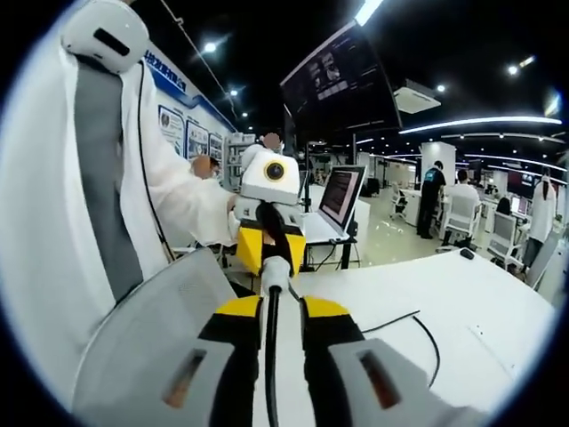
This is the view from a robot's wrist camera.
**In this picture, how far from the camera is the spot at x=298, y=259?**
15.8 cm

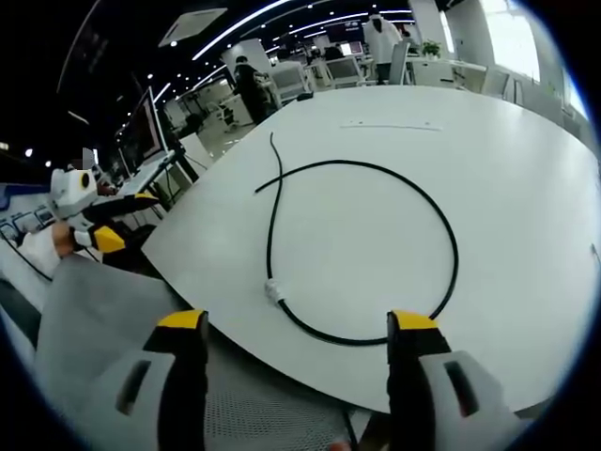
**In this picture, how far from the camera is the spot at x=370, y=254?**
23.8 cm

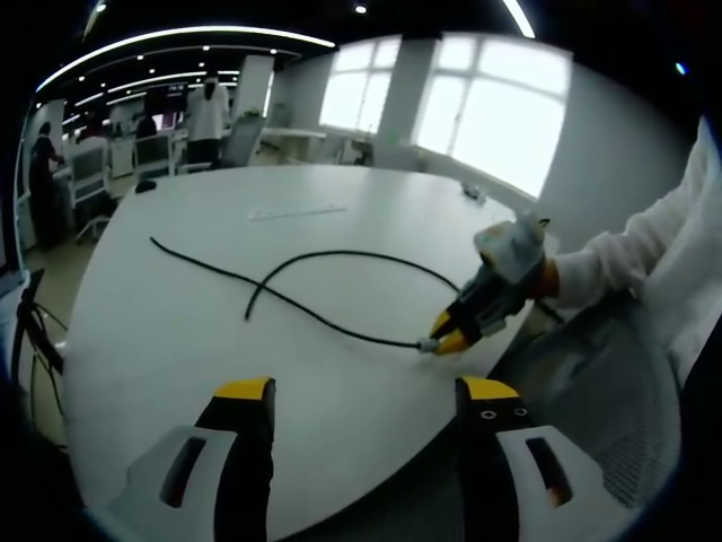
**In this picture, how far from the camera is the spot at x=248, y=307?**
31.2 cm

